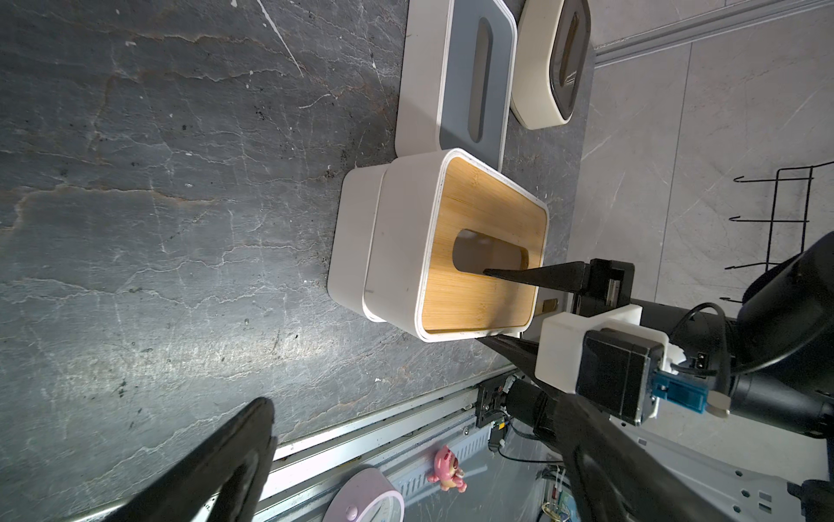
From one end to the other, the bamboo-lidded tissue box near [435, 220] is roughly 20.7 centimetres.
